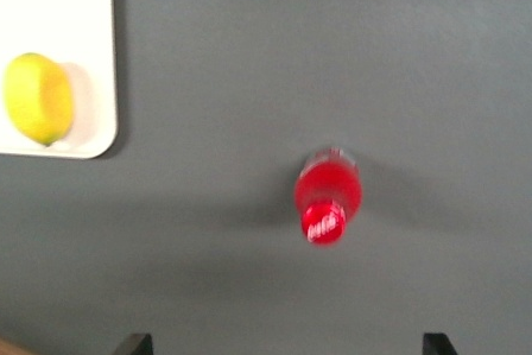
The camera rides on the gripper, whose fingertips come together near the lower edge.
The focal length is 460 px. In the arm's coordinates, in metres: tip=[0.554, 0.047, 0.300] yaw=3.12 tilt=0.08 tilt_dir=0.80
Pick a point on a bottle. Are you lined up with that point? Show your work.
Bottle: at (328, 184)
Spot straight below the gripper: (307, 236)
Offset right in the image ~ 0.011 m
Offset up in the image ~ 0.021 m
Image right, in the arm's axes = (cos(yaw), sin(yaw)) = (cos(3.12), sin(3.12)) = (-1.000, 0.022)
Image up, in the arm's axes = (-sin(yaw), cos(yaw)) = (-0.022, -1.000)
Move = offset right * image right + offset up * image up = 0.011 * (-1.000, 0.022) + 0.021 * (-0.022, -1.000) = (-0.011, -0.021) m
Goal = tip + move = (0.554, 0.047) + (-0.011, -0.021) = (0.543, 0.026) m
Distance to move = sqrt((-0.011)**2 + (-0.021)**2) = 0.024 m
Lined up (within 0.02 m)? 0.024 >= 0.02, so no
